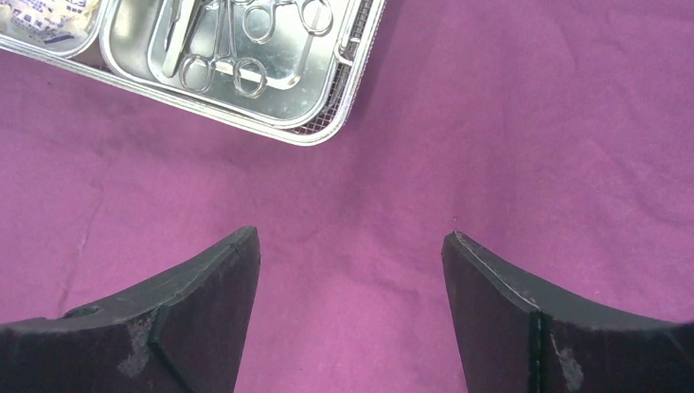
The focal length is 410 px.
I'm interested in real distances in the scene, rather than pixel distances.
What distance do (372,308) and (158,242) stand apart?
0.175m

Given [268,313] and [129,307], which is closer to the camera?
[129,307]

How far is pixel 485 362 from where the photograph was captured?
0.102 metres

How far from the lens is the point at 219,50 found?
31.4 cm

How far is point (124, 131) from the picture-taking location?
324 mm

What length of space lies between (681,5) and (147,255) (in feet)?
1.477

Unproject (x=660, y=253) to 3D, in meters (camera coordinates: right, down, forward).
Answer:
(0.237, 0.043, 0.300)

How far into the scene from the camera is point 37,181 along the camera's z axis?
330 millimetres

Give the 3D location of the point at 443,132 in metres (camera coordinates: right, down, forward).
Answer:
(0.073, -0.049, 0.308)

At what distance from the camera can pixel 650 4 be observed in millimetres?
296

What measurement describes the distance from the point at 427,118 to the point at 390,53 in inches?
2.26

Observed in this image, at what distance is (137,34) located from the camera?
30.3 centimetres

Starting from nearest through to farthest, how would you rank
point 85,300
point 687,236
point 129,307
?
1. point 129,307
2. point 687,236
3. point 85,300

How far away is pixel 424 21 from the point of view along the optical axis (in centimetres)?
30.7

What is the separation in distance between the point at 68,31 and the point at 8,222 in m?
0.159

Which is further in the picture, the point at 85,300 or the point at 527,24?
the point at 85,300

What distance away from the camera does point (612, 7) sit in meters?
0.298

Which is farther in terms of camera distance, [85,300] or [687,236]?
[85,300]

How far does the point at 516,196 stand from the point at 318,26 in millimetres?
198

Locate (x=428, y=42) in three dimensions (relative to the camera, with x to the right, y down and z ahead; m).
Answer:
(0.062, -0.117, 0.307)

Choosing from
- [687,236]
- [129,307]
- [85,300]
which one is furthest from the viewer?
[85,300]

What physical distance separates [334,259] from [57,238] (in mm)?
223

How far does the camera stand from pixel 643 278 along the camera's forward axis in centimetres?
30.2
